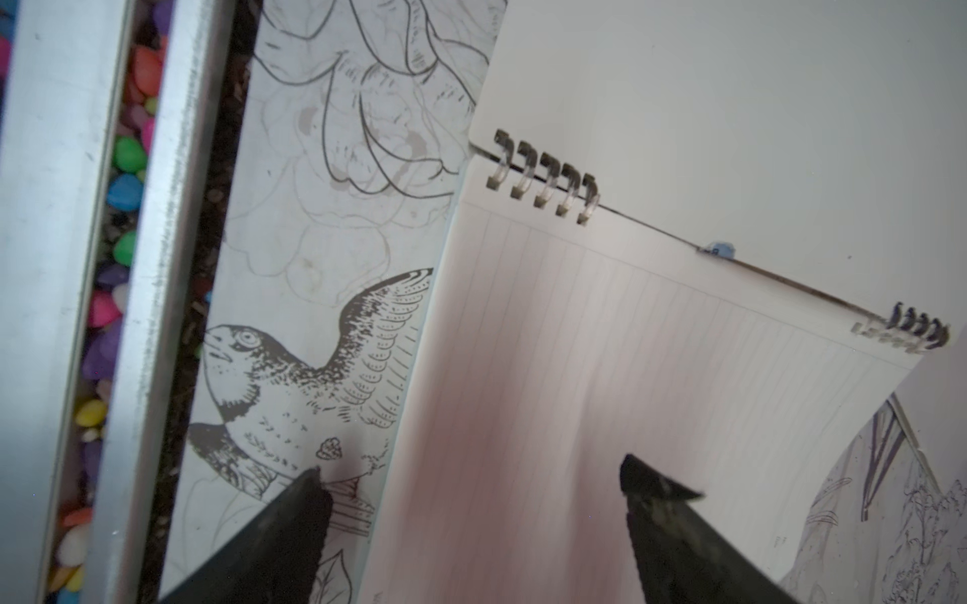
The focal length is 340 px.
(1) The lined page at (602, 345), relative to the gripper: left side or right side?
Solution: right
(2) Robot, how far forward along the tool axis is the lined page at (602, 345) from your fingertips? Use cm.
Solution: 6.4
